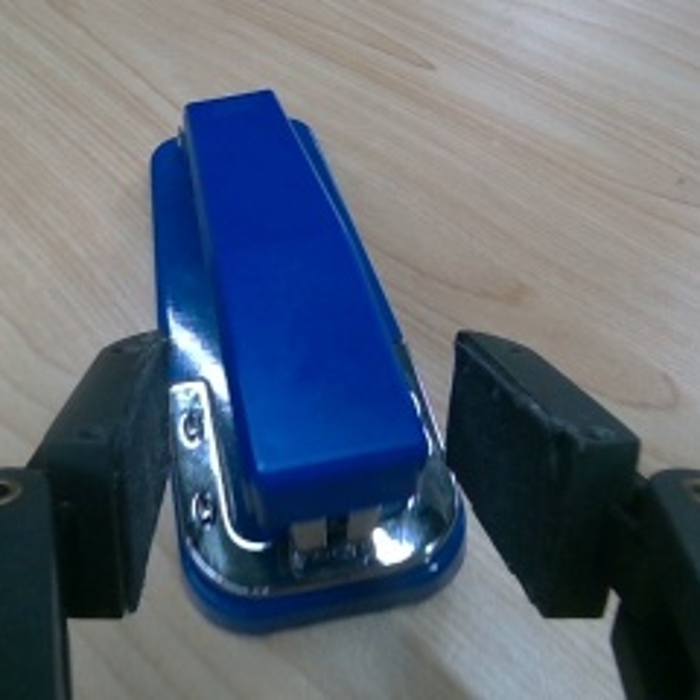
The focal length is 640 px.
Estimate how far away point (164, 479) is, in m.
0.10
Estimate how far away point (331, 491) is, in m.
0.10
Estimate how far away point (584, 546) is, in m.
0.07
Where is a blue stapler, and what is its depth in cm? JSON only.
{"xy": [316, 494], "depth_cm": 10.0}
